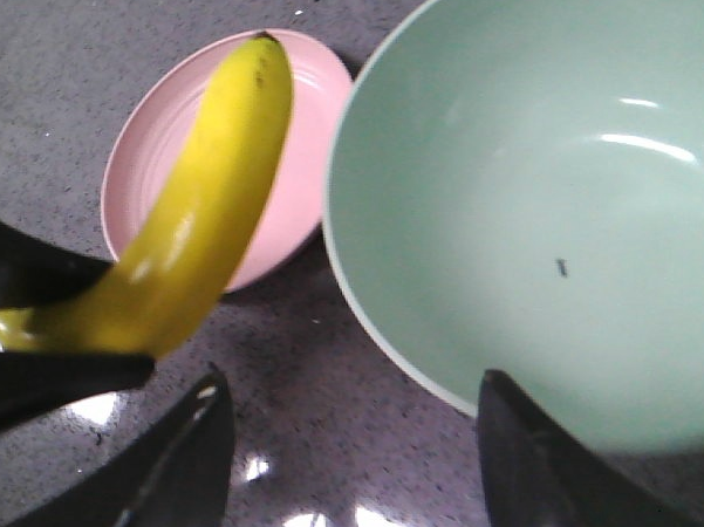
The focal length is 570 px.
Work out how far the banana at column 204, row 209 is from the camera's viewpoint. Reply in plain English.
21.8 cm.

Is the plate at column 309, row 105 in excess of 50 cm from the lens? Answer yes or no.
no

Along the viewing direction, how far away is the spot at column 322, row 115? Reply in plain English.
Approximately 37.2 cm.

